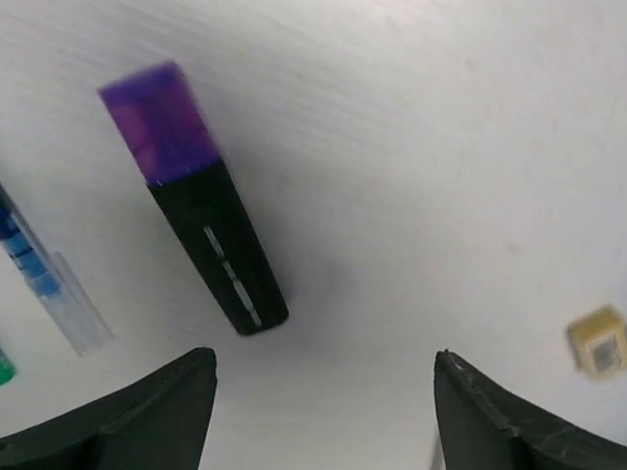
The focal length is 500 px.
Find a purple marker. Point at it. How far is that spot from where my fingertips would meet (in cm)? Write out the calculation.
Where the fingertips would meet: at (322, 359), depth ≈ 14.9 cm
Purple marker: at (151, 105), depth ≈ 15.3 cm
Ahead = object depth - fingertip depth = 15.3 - 14.9 = 0.4 cm
Right of the fingertips ≈ -5.3 cm
Down from the fingertips ≈ -7.8 cm
Straight-line distance = √(ahead² + right² + down²) = √(0.4² + (-5.3)² + (-7.8)²) = 9.4 cm
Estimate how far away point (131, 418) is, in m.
0.091
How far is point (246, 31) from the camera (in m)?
0.157
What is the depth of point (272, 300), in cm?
20.1
